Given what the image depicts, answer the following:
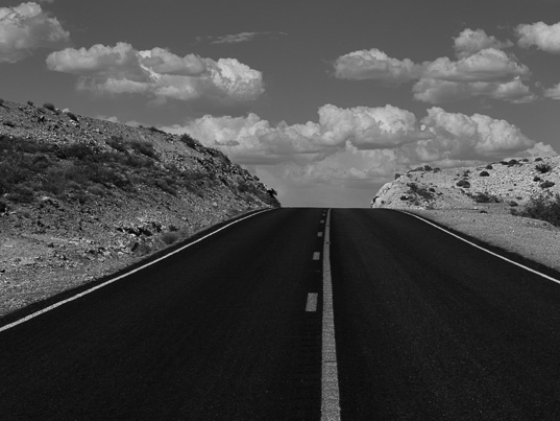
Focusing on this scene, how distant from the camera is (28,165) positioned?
39361 millimetres

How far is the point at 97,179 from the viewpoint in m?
42.5

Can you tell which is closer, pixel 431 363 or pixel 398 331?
pixel 431 363

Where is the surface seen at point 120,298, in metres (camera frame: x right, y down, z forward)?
(-2.36, 1.30, 14.95)

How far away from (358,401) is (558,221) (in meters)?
37.3

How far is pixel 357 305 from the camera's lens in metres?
13.7

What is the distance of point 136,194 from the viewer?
4376 cm

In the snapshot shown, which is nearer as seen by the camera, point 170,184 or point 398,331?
point 398,331

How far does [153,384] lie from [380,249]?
15.8 meters

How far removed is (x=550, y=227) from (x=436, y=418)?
1306 inches

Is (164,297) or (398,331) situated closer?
(398,331)

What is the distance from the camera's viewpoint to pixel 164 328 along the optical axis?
462 inches

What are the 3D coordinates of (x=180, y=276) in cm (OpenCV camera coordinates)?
(-177, 118, 1811)

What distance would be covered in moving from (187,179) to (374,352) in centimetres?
4830

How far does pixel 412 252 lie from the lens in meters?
23.2

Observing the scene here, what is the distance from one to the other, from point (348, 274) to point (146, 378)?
9525 mm

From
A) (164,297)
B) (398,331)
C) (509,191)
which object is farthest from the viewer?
(509,191)

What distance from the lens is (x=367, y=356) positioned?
9786mm

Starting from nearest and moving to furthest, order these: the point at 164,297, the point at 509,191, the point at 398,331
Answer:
the point at 398,331
the point at 164,297
the point at 509,191

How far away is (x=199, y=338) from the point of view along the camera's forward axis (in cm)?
1089

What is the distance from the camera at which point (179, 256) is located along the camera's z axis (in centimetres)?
2290

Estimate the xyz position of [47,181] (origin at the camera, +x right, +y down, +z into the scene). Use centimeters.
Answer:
(-870, -116, 3762)

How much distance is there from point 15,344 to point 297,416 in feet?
15.5
